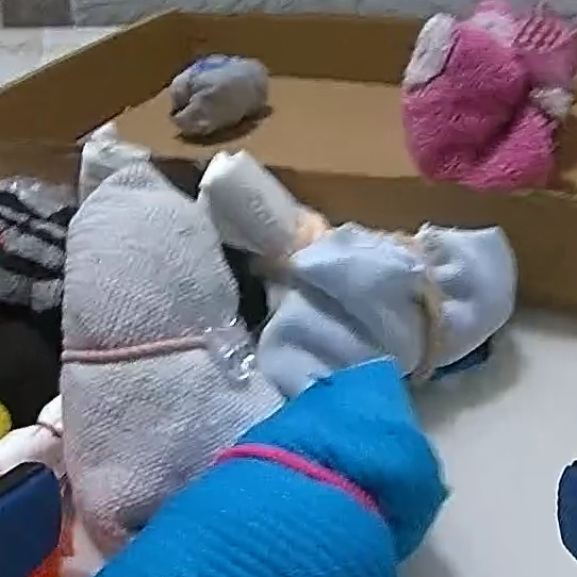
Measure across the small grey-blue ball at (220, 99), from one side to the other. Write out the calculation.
Physical size ≈ 4.0 cm
Edges: (220, 55), (220, 132)
Size in pixels = 132 − 55 = 77 px
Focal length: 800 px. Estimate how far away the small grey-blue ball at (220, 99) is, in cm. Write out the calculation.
Depth = focal length × physical size ÷ size in pixels = 800 × 4.0 ÷ 77 = 41.6 cm
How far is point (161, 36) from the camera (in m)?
0.493
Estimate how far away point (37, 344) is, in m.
0.227
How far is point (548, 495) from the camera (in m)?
0.197
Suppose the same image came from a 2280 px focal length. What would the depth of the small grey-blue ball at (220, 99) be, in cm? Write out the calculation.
Depth = focal length × physical size ÷ size in pixels = 2280 × 4.0 ÷ 77 = 118.4 cm
